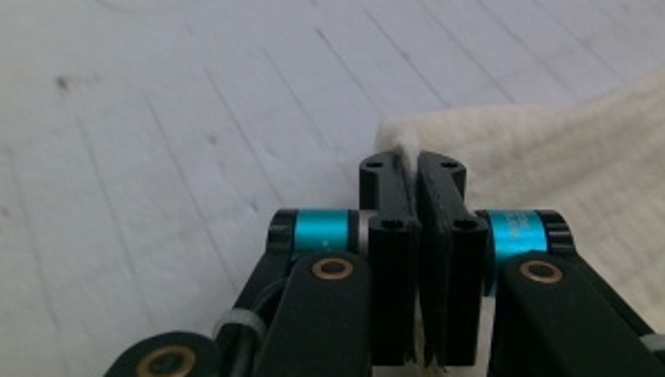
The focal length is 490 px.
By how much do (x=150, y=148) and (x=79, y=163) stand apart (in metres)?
0.019

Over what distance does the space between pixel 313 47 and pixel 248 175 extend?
2.04 inches

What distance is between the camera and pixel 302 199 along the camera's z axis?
0.132 meters

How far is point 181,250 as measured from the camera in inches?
4.90

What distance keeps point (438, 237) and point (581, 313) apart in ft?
0.083

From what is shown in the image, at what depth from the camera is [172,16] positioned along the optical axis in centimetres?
16.6

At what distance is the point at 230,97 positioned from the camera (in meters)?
0.149

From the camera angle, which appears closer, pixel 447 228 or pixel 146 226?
pixel 447 228

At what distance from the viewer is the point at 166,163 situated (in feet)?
0.449

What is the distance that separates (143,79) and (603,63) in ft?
0.496

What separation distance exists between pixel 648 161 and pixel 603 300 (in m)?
0.089

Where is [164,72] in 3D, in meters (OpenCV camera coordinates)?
(-0.052, -0.036, 0.153)

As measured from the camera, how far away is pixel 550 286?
0.066 metres

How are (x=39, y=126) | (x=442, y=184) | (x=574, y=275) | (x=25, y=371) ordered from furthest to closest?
(x=39, y=126) → (x=25, y=371) → (x=442, y=184) → (x=574, y=275)

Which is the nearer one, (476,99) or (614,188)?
(614,188)

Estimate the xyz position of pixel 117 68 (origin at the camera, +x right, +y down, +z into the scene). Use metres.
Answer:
(-0.067, -0.038, 0.154)

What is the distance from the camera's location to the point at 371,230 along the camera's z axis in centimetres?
7.9

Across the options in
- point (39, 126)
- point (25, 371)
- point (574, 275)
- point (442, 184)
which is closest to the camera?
point (574, 275)

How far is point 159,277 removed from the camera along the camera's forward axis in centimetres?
12.1

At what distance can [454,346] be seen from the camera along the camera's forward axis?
0.264ft

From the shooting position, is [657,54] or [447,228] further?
[657,54]

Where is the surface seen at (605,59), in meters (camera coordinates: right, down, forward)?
(0.094, -0.045, 0.160)
